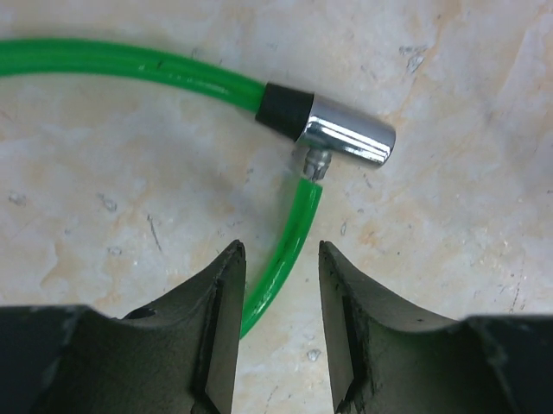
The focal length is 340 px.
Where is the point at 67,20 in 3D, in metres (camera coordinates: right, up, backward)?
(-0.082, 0.072, -0.128)

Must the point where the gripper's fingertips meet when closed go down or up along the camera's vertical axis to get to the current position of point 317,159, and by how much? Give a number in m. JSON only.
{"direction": "up", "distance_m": 0.040}

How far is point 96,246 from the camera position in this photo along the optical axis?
164mm

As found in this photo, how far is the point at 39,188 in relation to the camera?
150 mm

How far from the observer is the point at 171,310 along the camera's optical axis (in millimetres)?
76

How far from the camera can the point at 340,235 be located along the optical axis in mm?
178

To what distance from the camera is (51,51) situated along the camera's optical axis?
0.12 metres

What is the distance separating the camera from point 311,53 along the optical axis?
5.65 inches

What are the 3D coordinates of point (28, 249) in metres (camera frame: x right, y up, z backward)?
(-0.121, -0.020, -0.160)

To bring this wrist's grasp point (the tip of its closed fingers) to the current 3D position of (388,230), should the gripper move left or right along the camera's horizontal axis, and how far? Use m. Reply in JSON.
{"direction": "right", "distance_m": 0.057}

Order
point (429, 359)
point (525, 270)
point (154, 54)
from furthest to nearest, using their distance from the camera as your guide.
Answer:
point (525, 270)
point (154, 54)
point (429, 359)

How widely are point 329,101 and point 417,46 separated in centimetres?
5.0

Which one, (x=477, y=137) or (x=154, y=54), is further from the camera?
(x=477, y=137)

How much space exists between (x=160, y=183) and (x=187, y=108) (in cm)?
3.7

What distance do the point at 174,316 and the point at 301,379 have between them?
0.17 m

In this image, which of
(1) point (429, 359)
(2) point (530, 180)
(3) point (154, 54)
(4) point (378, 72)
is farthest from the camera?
(2) point (530, 180)

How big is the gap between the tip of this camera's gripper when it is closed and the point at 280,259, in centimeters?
2.0

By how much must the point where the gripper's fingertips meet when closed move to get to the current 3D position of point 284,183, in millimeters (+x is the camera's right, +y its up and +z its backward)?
(1, 31, -14)

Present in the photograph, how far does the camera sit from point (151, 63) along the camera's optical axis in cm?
12.9

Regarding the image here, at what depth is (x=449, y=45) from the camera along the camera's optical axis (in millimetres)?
149

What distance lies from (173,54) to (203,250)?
3.59 inches

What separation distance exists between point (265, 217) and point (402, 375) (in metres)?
0.12

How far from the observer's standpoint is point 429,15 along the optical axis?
14.4 cm

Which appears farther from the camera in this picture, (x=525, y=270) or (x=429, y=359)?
(x=525, y=270)

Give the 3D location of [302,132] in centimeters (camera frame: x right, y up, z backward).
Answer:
(0.9, 3.0, -13.5)

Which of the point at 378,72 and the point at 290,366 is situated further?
the point at 290,366
